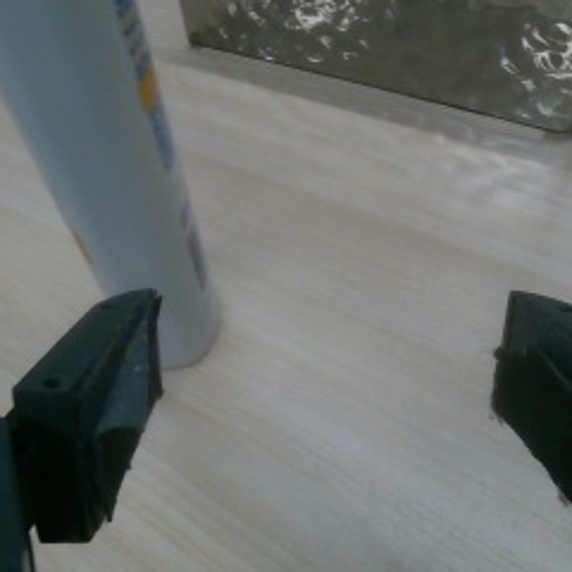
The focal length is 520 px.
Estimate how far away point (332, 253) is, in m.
0.222
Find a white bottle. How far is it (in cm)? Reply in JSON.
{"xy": [65, 53], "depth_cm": 10.5}
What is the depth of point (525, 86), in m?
0.251
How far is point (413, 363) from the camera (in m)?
0.185
